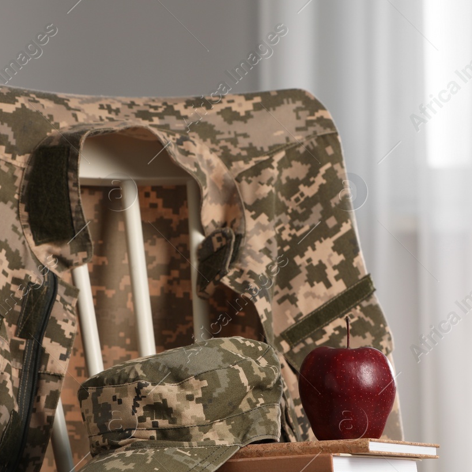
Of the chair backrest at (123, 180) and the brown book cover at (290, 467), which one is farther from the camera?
chair backrest

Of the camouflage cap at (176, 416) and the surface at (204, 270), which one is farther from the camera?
surface at (204, 270)

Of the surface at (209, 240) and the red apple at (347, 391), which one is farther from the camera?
surface at (209, 240)

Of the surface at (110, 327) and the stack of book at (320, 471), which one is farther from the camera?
surface at (110, 327)

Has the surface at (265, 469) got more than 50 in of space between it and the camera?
nope

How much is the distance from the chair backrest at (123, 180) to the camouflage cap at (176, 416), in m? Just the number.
0.347

